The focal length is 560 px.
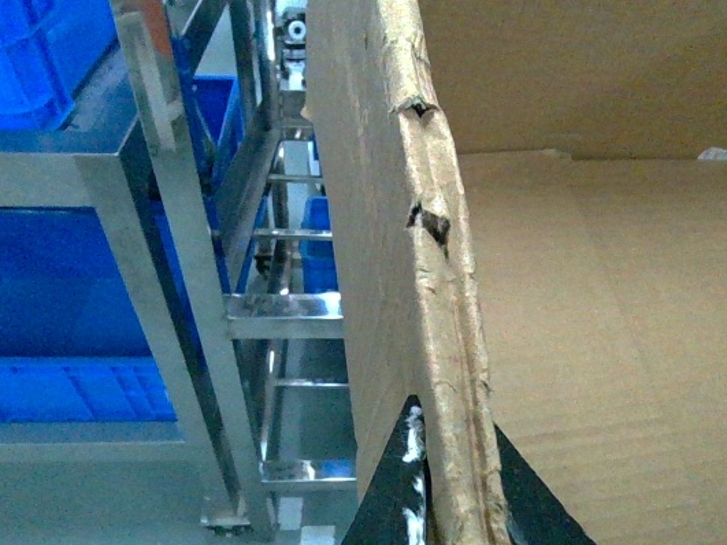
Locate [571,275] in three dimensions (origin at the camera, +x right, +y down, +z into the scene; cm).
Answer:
(12.2, 0.2, 31.9)

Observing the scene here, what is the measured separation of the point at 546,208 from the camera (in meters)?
0.35

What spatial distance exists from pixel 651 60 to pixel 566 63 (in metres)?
0.05

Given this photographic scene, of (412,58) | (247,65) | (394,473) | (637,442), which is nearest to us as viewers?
(394,473)

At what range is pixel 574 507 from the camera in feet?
0.82

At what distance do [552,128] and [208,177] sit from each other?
33.9cm

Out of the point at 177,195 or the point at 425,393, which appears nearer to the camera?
the point at 425,393

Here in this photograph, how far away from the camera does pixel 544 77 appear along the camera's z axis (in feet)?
1.03

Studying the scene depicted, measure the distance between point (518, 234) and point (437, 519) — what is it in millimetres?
282

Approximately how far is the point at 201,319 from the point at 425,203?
1.935 ft

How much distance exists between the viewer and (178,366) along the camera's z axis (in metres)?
0.71

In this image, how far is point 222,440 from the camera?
88.8 centimetres

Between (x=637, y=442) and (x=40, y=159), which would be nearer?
(x=637, y=442)

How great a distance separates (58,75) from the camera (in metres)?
0.56

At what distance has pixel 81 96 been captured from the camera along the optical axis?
1.918 ft

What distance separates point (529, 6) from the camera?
27.4 cm

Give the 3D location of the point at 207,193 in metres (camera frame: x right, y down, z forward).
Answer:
(-0.151, -0.077, 0.550)

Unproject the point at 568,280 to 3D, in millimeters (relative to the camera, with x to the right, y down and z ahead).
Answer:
(120, 4, 318)

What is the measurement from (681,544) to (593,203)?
202 millimetres

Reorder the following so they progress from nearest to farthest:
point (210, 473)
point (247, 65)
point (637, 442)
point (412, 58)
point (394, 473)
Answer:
1. point (394, 473)
2. point (412, 58)
3. point (637, 442)
4. point (210, 473)
5. point (247, 65)

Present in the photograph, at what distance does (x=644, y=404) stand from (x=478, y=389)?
247mm

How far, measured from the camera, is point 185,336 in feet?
2.29

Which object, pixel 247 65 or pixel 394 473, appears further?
pixel 247 65
